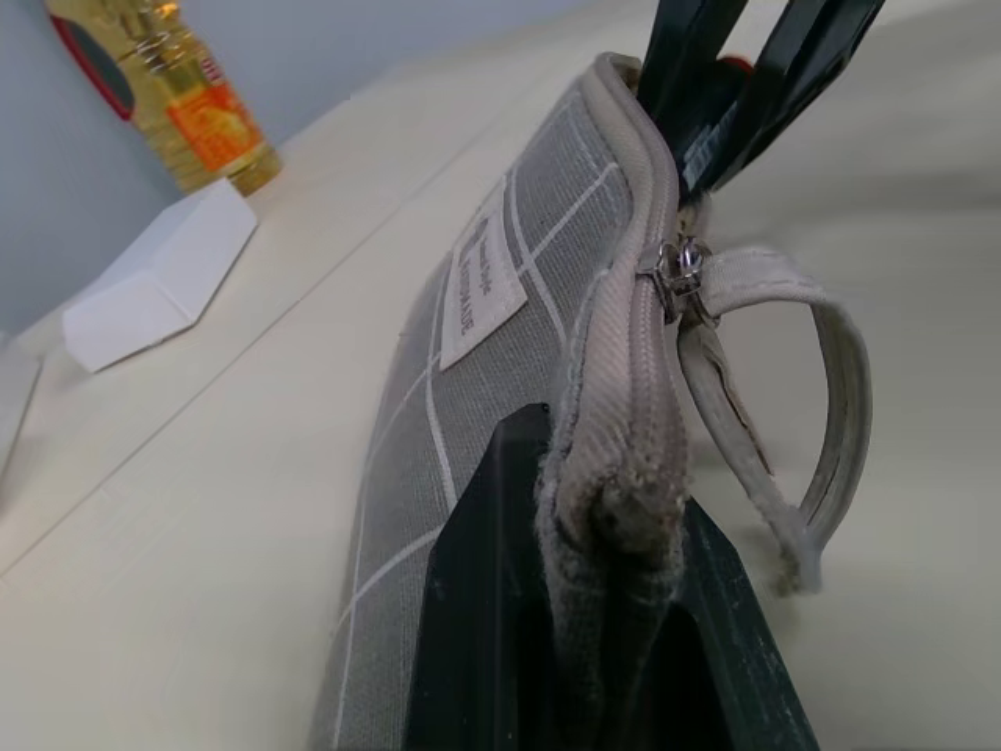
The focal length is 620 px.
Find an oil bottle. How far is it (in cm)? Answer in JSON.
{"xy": [157, 96], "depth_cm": 53.8}
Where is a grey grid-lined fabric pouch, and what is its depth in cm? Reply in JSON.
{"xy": [516, 327], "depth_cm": 12.6}
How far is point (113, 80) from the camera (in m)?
0.537
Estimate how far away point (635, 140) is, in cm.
11.5
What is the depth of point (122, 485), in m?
0.265
